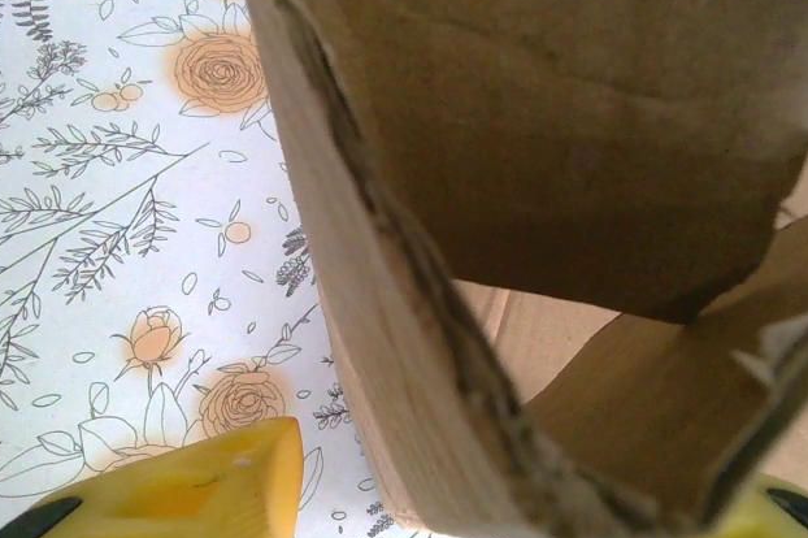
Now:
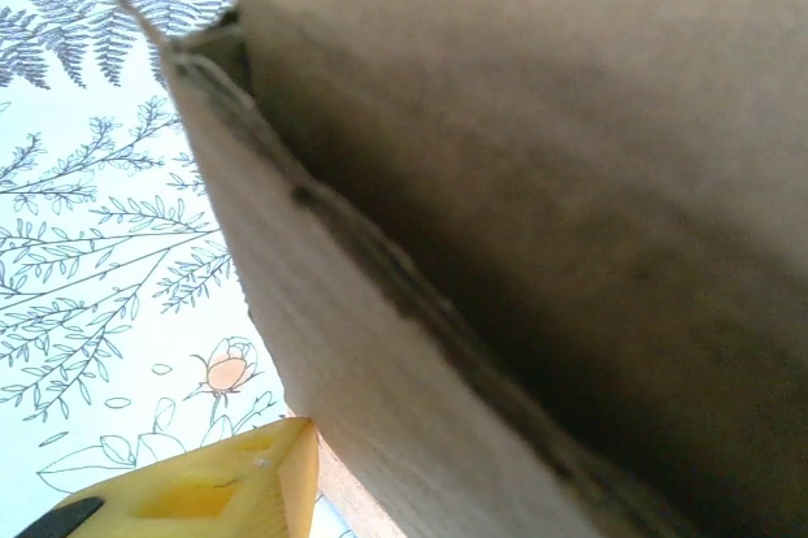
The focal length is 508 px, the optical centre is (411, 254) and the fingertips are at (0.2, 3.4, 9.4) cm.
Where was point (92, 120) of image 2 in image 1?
out of view
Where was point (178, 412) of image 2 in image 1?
[113, 392]
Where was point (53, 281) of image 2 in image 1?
out of view
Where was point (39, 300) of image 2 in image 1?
out of view
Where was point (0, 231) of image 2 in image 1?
out of view
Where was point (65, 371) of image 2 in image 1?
out of view
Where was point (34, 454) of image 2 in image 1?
out of view
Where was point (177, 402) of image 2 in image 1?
[109, 383]
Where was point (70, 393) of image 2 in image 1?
out of view
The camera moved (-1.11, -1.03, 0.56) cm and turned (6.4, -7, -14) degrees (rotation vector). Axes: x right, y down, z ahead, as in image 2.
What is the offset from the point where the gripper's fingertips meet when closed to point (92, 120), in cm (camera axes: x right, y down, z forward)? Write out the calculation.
Same point in image 1: out of view, so can't triangulate
Depth by eye ≈ 20.1 cm
Right of the camera ≈ -12.8 cm
Down from the camera ≈ -5.4 cm
From the fingertips = (right, down, depth) - fingertips = (-12.8, -5.4, 20.1) - (0.2, 3.4, 9.4) = (-13.0, -8.8, 10.7) cm
If I closed now, would that point be between the fingertips? no
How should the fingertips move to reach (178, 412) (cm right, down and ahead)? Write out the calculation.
Same point in image 1: (113, 392)
Lens distortion: small
Corrected for the turn = (113, 392) rotated by (-6.4, 7, 14) degrees = (154, 376)
Parallax in y = 376 - 412 = -36 px
Pixels from centre = 376 - 254 = 122 px
Depth = (focal length × move down - pixels from centre × move ahead) / parallax = (508 × (-1.03) - 122 × 0.56) / (-36) = (-523.24 - 68.32) / (-36) = -591.56 / (-36) = 16.4 cm
Right of the camera = (x - centre x) × depth / focal length = (178 - 411) × 16.4 / 508 = -7.5 cm
Down from the camera = (y - centre y) × depth / focal length = (412 - 254) × 16.4 / 508 = 5.1 cm
From the fingertips = (right, down, depth) - fingertips = (-7.5, 5.1, 16.4) - (0.2, 3.4, 9.4) = (-7.7, 1.7, 7.0) cm
If I closed now, would that point be between the fingertips? no
